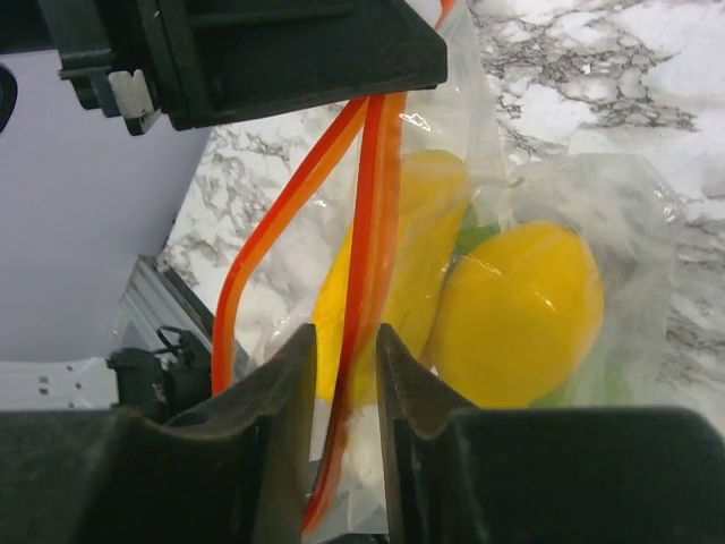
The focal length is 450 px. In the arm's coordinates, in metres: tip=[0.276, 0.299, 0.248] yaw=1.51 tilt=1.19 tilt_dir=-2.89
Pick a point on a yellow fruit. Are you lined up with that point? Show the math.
Yellow fruit: at (517, 325)
Where the gripper would land if lowered straight down: (355, 334)
Error right in the image: about 0.028 m
Error up in the image: about 0.007 m
Image right, in the arm's axes = (cos(yaw), sin(yaw)) = (cos(1.51), sin(1.51)) = (0.061, 0.998)
Image up, in the arm's axes = (-sin(yaw), cos(yaw)) = (-0.998, 0.061)
Move = error right * image right + error up * image up = 0.028 * (0.061, 0.998) + 0.007 * (-0.998, 0.061) = (-0.005, 0.028) m
Goal = tip + move = (0.276, 0.299) + (-0.005, 0.028) = (0.271, 0.327) m
Distance to move = sqrt((-0.005)^2 + 0.028^2) = 0.028 m
Lined up (within 0.02 m)? 0.028 >= 0.02, so no
